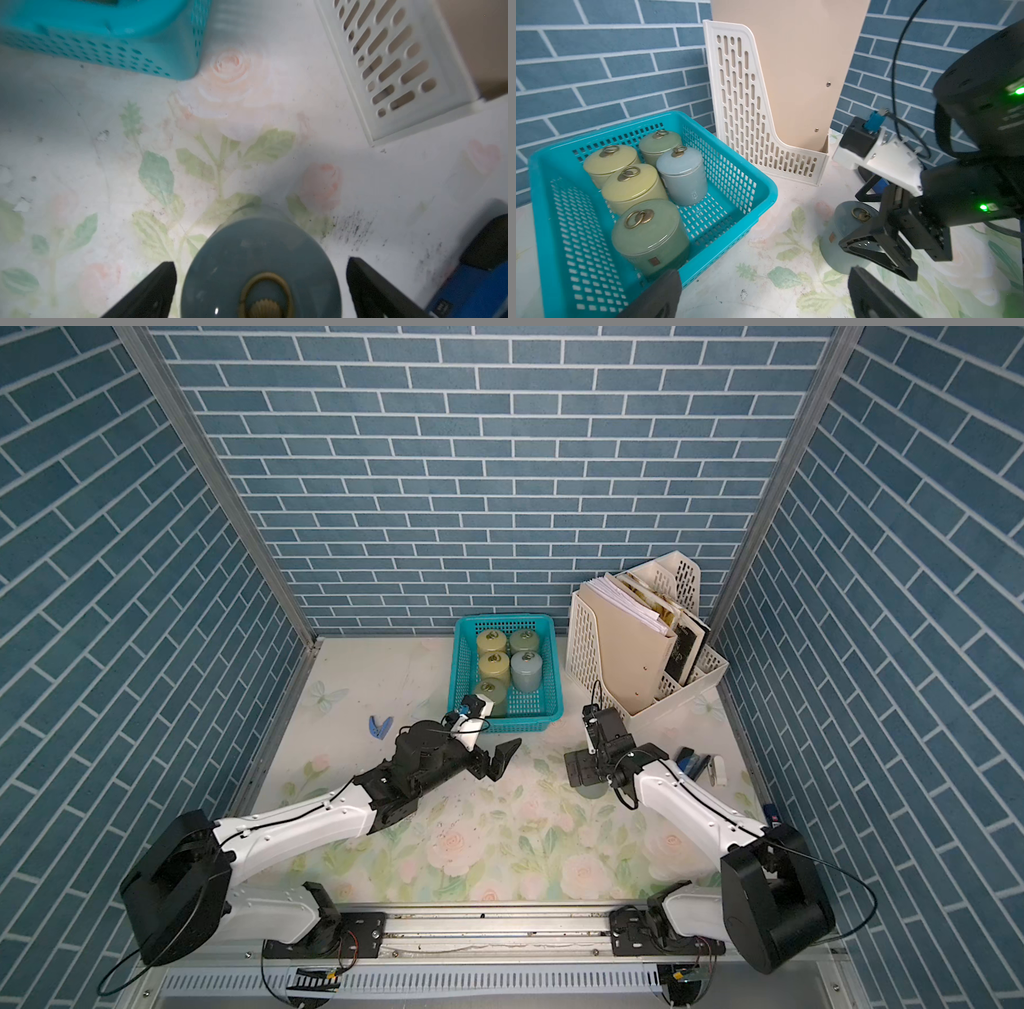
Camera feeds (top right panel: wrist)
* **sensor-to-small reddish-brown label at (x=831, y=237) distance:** 27 cm
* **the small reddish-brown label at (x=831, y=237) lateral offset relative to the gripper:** 10 cm to the right
